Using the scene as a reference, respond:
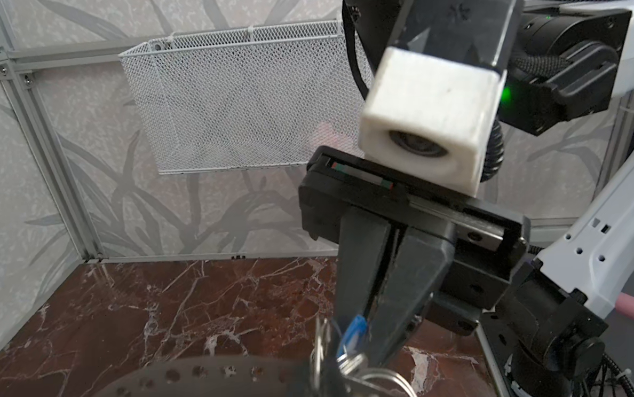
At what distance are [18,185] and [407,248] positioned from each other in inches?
29.51

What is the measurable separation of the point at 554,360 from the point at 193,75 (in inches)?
22.83

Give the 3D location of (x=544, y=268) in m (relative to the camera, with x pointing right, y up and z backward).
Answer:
(0.231, -0.065, -0.370)

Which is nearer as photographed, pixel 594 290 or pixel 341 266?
pixel 341 266

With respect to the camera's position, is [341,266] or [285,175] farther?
[285,175]

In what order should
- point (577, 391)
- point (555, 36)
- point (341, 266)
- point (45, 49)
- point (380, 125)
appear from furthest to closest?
point (45, 49)
point (577, 391)
point (555, 36)
point (341, 266)
point (380, 125)

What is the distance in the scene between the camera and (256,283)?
62.9 cm

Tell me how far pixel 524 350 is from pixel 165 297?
531 millimetres

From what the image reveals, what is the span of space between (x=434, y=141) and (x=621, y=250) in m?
0.353

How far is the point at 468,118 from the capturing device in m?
0.084

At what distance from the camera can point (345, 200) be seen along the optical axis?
0.517 ft

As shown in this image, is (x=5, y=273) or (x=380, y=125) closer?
(x=380, y=125)

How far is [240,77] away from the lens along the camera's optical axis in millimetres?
568

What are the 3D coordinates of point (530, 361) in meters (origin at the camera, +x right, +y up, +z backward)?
(0.228, -0.161, -0.396)

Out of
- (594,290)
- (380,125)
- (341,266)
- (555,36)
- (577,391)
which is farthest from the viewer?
(577,391)

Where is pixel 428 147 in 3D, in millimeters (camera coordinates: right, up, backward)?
(30, 13, -96)

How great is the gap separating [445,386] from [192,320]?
374mm

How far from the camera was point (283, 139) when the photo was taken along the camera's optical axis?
610 mm

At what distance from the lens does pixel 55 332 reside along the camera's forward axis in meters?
0.583

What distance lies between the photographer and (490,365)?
467mm

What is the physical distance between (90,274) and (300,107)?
1.628 ft

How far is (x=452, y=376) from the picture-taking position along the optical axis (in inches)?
18.25

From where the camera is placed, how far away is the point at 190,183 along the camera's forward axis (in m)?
0.711
